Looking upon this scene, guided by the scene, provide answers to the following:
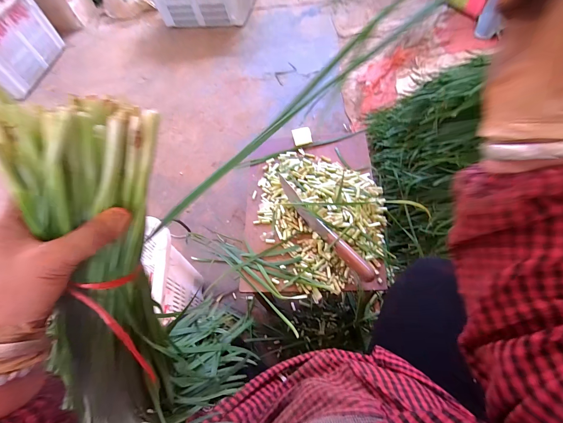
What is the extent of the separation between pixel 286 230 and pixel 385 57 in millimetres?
1331

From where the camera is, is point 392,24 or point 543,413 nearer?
point 543,413

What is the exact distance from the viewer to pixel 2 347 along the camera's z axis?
0.19m

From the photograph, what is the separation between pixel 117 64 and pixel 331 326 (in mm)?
2038

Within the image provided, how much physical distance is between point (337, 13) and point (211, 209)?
1.68 metres

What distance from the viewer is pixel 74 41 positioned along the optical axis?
197.6 centimetres

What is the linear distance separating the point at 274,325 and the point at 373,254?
1.363 ft

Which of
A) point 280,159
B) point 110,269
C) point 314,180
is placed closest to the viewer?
point 110,269

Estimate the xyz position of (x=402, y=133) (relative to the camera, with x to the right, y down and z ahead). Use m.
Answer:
(0.426, -0.275, 0.936)

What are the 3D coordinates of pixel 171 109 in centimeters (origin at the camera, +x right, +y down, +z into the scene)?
(-60.6, -56.4, 146.3)

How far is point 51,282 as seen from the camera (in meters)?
0.20

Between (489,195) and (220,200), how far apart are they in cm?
100.3

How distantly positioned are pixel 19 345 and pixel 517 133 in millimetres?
391

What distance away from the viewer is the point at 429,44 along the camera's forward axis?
1.43m

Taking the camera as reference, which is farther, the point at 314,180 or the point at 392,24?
the point at 392,24

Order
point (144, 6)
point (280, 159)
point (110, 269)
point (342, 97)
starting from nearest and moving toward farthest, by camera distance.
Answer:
point (110, 269)
point (280, 159)
point (342, 97)
point (144, 6)

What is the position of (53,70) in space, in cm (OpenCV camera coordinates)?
(-156.9, -97.0, 182.2)

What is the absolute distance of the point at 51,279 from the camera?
19.6 cm

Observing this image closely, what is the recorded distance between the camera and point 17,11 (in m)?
1.65

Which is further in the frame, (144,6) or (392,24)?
(144,6)

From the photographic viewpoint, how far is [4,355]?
0.19m

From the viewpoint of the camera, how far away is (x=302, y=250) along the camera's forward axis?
605 millimetres

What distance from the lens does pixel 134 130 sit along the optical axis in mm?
206
